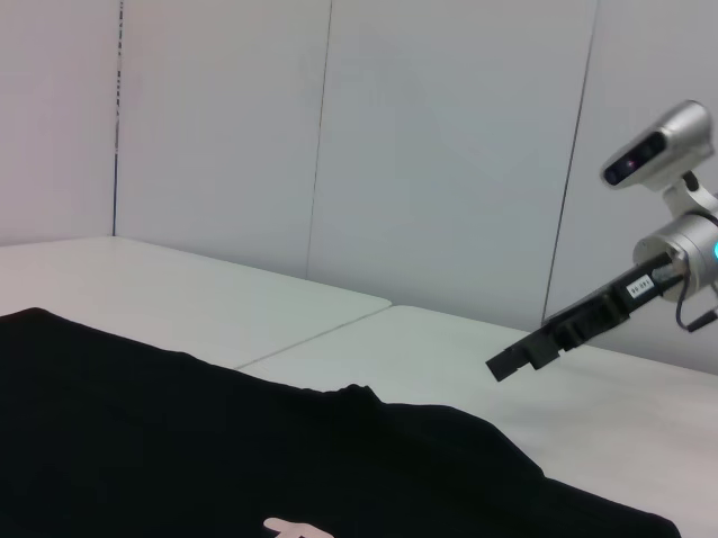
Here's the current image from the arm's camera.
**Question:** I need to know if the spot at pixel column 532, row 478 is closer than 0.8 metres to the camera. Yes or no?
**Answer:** yes

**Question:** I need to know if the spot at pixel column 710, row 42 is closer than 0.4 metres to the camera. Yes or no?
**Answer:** no

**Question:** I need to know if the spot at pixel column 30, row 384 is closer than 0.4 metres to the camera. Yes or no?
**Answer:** no

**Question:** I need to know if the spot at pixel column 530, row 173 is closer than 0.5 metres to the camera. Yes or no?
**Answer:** no

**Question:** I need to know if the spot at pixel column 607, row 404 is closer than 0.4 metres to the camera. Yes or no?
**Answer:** no

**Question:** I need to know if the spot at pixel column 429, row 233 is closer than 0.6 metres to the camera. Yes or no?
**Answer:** no

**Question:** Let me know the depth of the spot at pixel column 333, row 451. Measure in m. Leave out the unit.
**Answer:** 0.48

